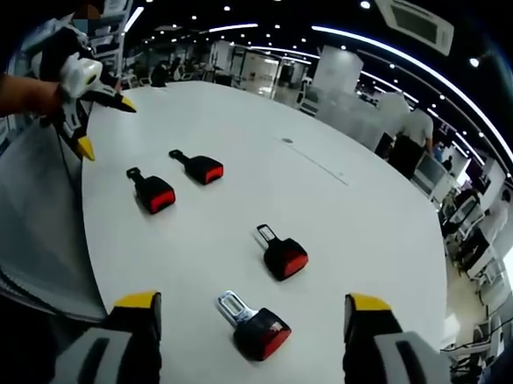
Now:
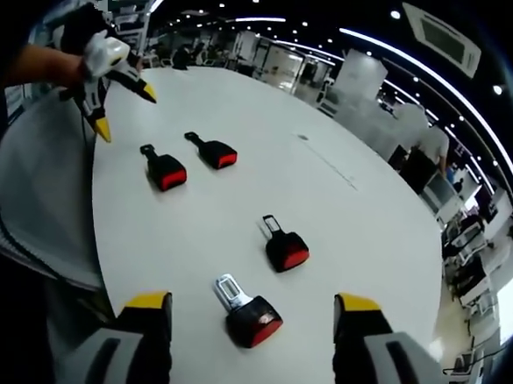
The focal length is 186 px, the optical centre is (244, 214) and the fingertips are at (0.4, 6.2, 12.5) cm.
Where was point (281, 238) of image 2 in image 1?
[278, 246]
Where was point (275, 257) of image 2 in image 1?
[274, 266]
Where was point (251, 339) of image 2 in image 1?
[261, 352]
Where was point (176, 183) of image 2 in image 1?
[165, 204]
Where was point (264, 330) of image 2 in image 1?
[273, 341]
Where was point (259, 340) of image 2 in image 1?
[269, 352]
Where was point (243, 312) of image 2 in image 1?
[250, 326]
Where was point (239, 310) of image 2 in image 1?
[246, 325]
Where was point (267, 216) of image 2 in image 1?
[261, 226]
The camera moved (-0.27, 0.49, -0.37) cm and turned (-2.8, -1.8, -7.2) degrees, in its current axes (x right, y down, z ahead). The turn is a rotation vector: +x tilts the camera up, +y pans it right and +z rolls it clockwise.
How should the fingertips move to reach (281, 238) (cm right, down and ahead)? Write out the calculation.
Match in image 1: (278, 246)
Lens distortion: small
Without the rotation = (278, 246) rotated by (2.8, 1.8, 7.2) degrees = (280, 241)
Shift in y = 241 - 238 = 3 px, too small to triangulate
Estimated depth ≈ 25.1 cm
Right of the camera ≈ 5.2 cm
Down from the camera ≈ 3.3 cm
From the fingertips = (right, down, depth) - fingertips = (5.2, 3.3, 25.1) - (0.4, 6.2, 12.5) = (4.8, -2.9, 12.6) cm
Between the fingers? no
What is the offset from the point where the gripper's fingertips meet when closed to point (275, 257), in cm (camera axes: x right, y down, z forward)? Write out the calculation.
Match in image 1: (274, 266)
Lens distortion: small
Without the rotation = (274, 266) rotated by (2.8, 1.8, 7.2) degrees = (273, 260)
Shift in y = 260 - 257 = 3 px, too small to triangulate
Estimated depth ≈ 23.7 cm
Right of the camera ≈ 4.2 cm
Down from the camera ≈ 5.6 cm
From the fingertips = (right, down, depth) - fingertips = (4.2, 5.6, 23.7) - (0.4, 6.2, 12.5) = (3.8, -0.6, 11.2) cm
Between the fingers? no
